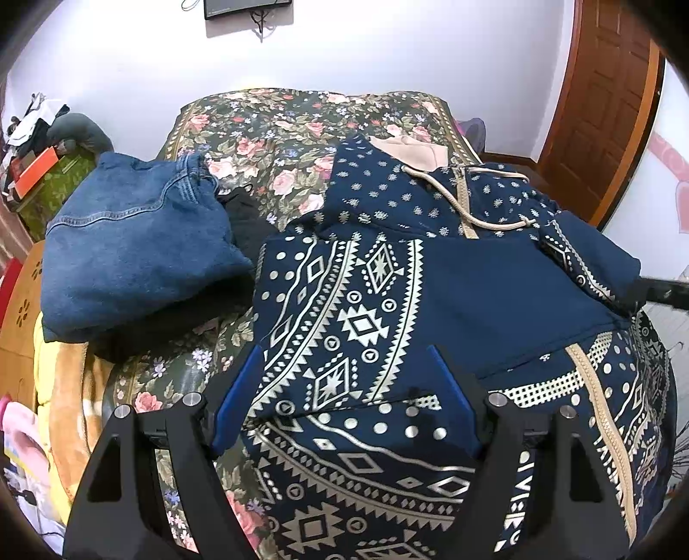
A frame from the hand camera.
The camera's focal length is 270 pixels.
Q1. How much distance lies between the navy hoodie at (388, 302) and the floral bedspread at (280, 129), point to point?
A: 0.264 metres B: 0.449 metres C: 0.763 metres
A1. B: 0.449 metres

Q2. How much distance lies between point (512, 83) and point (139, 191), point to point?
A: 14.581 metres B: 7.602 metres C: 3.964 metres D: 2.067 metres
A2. D: 2.067 metres

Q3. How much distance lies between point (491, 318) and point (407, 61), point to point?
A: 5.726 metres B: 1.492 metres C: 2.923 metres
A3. B: 1.492 metres

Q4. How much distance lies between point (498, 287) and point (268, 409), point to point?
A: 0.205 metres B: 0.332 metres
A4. A: 0.205 metres

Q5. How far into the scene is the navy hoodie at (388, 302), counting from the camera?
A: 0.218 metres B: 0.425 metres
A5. A: 0.218 metres

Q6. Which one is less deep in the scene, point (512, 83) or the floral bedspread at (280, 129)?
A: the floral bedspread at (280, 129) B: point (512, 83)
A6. A: the floral bedspread at (280, 129)

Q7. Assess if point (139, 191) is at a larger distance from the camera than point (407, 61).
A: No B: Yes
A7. A: No

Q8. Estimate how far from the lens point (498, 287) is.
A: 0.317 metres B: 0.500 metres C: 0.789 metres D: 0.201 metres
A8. D: 0.201 metres

